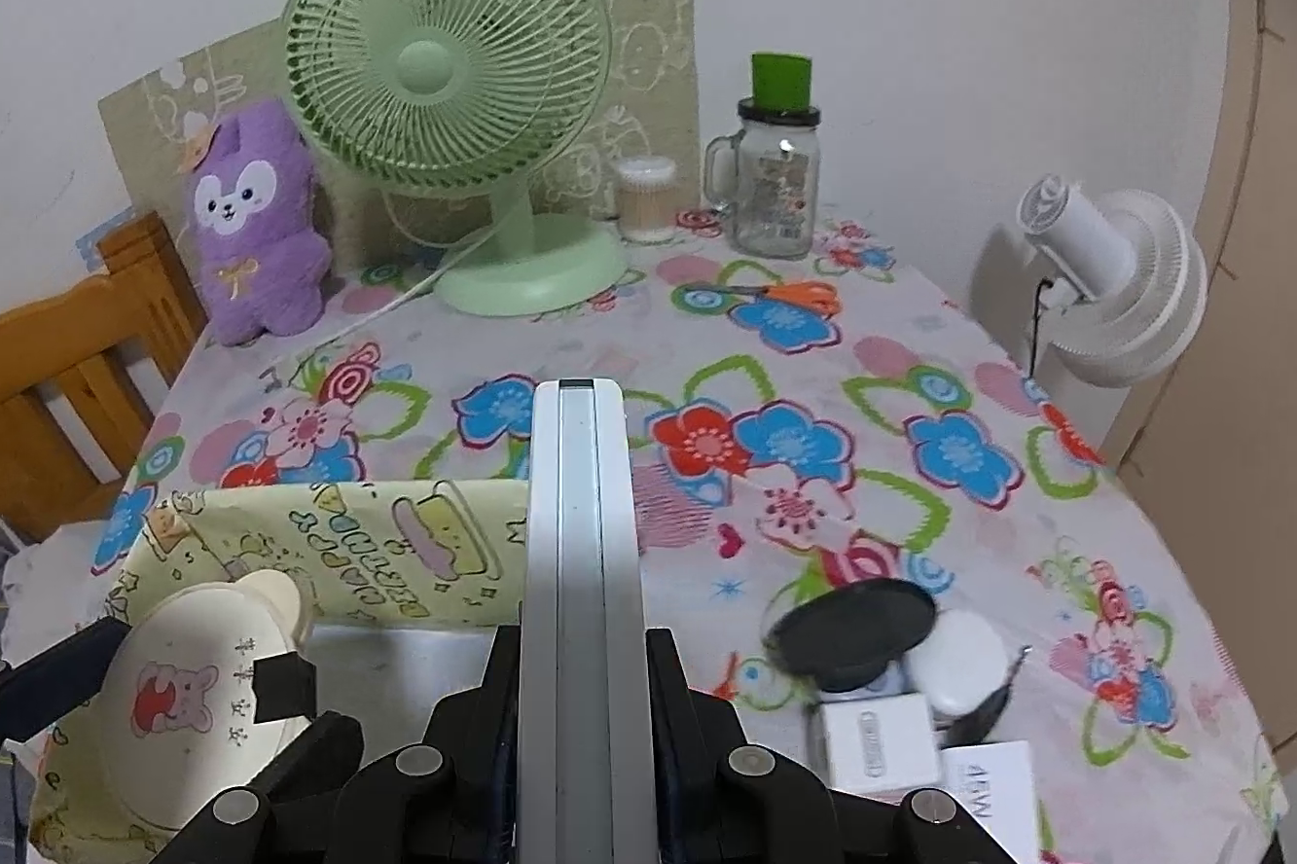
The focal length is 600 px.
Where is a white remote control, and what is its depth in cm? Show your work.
Position in the image: (581, 686)
Opposite edges: (519, 690), (649, 686)
Apparent size = √((649 − 519)² + (690 − 686)²) = 130 px
Actual size ≈ 2.0 cm
Distance from the camera = focal length × actual size / apparent size = 600 × 2.0 / 130 = 9.2 cm
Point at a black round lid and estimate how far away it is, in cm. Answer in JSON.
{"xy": [855, 623], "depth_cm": 22.7}
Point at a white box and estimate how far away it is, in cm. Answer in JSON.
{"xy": [990, 786], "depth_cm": 16.7}
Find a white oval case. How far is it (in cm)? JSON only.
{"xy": [965, 665], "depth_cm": 21.0}
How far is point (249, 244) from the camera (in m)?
0.42
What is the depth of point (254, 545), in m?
0.22
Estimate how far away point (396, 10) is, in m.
0.25
